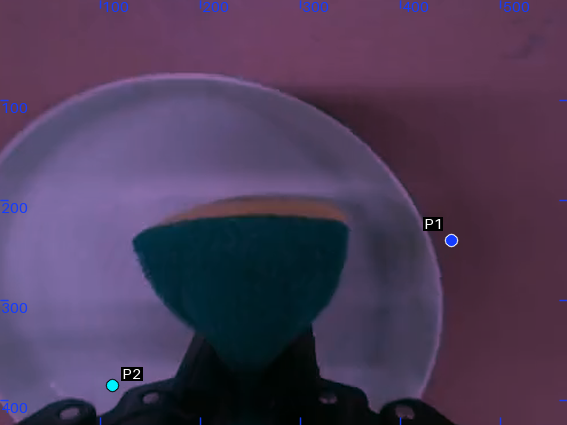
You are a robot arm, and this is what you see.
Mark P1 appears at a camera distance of 174 mm.
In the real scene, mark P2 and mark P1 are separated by 158 mm, point to point.
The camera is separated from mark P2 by 196 mm.
